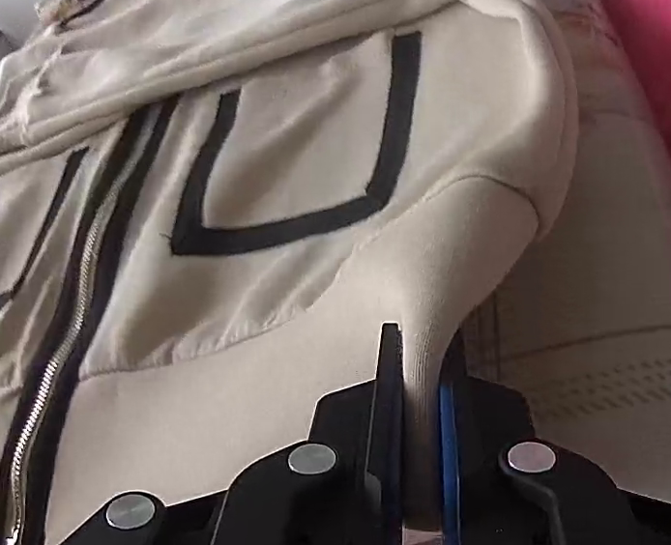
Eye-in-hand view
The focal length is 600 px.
10 cm: is pixel x=501, y=239 farther than that from the camera? Return a boolean. -> true
Compute the depth of pixel x=467, y=213 in camera coordinates. Give it in centimetres. -> approx. 15 cm
what is distance of pixel x=616, y=111 to the camera
Give it in centimetres. -> approx. 21 cm
